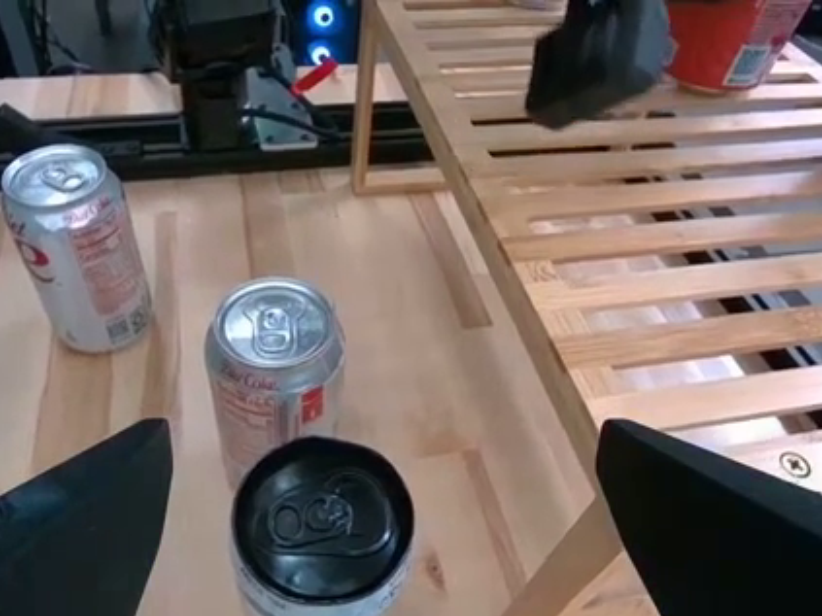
- How far left or right, up or down, and forward or back must the fingertips move to reach the black-topped can near x=321, y=502?
- Move the gripper 1.7 cm to the left, 5.6 cm down and 6.6 cm forward.
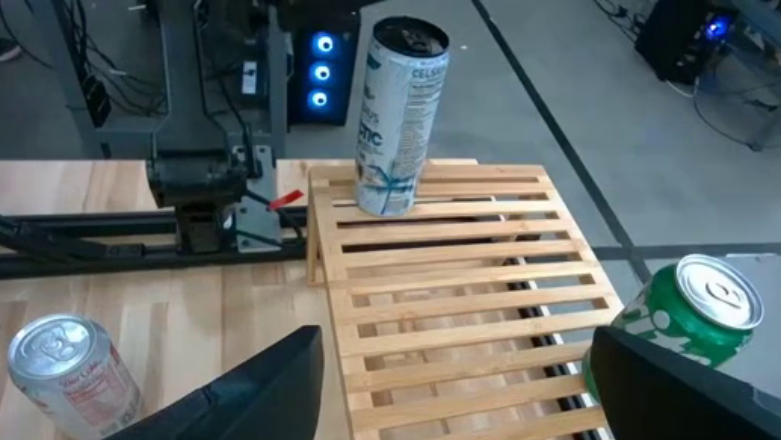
- How far left or right, up or down, and forward or back must the fingertips move to reach the black lid near x=408, y=35?
- Move the gripper 2.3 cm to the left, 8.7 cm up and 28.4 cm forward.
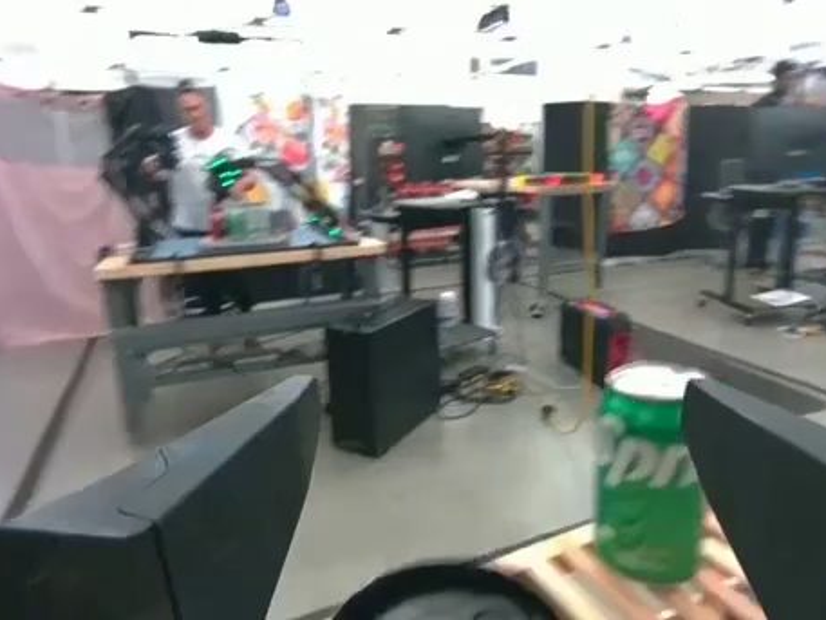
- How far left or right, up or down, and forward or back must the fingertips move to reach the tall can near x=647, y=530?
- Move the gripper 10.2 cm to the right, 18.0 cm down and 17.0 cm forward.
